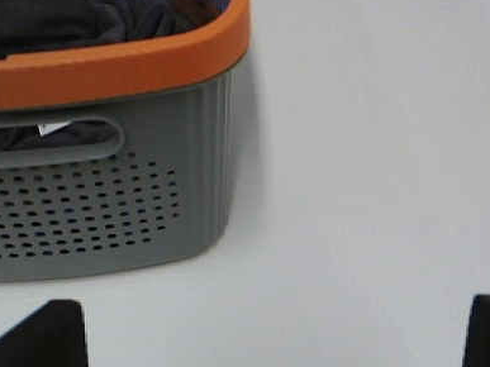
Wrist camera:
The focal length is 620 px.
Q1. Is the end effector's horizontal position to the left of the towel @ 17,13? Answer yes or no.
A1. no

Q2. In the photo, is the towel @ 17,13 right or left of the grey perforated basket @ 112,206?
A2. left

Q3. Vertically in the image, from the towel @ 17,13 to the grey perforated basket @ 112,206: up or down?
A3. down

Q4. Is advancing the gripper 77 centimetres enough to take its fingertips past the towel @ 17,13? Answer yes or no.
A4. yes

